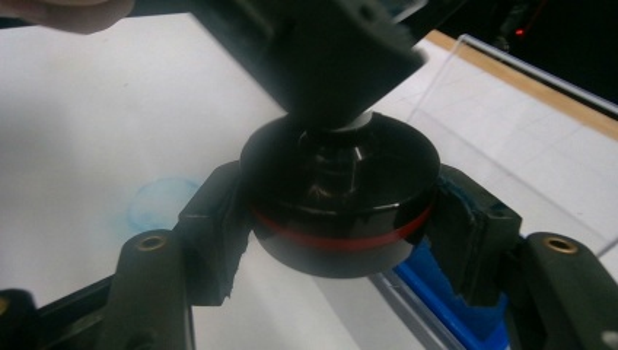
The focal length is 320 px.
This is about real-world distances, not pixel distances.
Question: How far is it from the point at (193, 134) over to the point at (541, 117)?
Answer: About 0.344 m, straight-line.

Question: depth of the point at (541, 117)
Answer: Roughly 0.329 m.

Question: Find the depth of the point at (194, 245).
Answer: Roughly 0.070 m from the viewpoint.

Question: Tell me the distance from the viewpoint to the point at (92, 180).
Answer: Roughly 0.204 m from the viewpoint.

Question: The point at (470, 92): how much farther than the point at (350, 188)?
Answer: Roughly 0.272 m.

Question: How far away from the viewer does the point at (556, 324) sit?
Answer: About 0.052 m.

